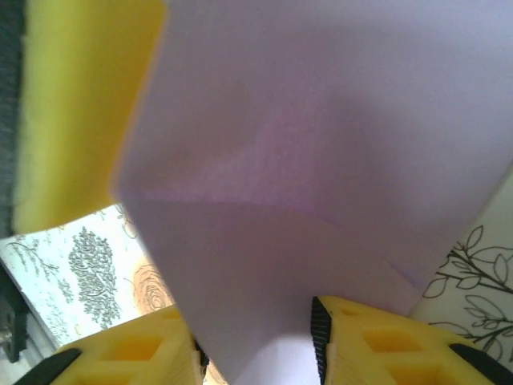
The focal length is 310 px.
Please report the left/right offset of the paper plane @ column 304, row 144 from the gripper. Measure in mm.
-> Right by 11 millimetres
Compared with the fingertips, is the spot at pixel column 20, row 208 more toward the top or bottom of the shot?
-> Top
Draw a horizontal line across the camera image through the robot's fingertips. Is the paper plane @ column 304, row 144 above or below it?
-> Above
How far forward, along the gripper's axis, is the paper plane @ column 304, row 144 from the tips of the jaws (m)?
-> 0.009 metres
